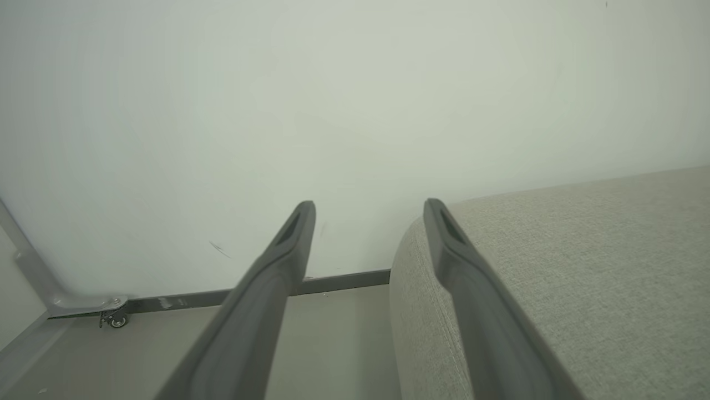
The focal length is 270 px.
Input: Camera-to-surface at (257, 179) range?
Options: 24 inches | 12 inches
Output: 24 inches
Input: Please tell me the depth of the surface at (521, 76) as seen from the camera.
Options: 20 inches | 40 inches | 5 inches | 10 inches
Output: 20 inches
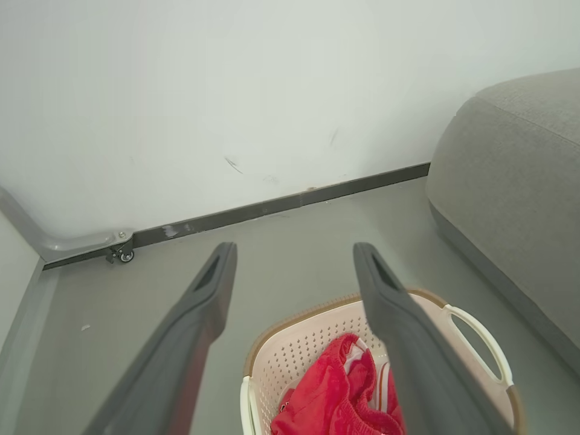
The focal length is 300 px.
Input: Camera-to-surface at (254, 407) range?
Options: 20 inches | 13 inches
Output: 13 inches
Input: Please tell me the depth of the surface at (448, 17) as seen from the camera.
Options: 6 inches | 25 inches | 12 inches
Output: 25 inches
